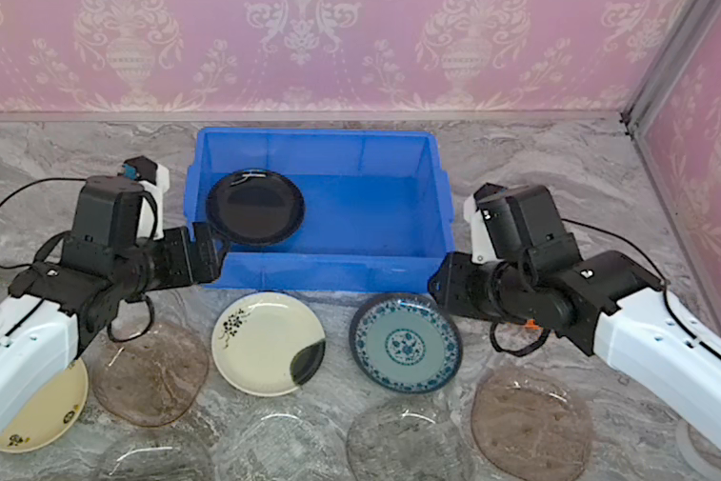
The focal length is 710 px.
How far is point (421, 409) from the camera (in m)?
0.909
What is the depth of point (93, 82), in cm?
121.4
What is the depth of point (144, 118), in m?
1.260
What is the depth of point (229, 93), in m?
1.238
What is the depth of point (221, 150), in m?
1.133
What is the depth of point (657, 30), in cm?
113.1
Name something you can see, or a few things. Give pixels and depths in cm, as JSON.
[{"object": "cream plate with black patch", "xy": [269, 343], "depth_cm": 96.0}]
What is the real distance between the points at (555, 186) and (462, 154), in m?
0.155
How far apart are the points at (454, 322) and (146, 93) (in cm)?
64.2
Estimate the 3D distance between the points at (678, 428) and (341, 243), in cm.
49.2
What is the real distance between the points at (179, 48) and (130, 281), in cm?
55.8
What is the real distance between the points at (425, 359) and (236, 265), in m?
0.290
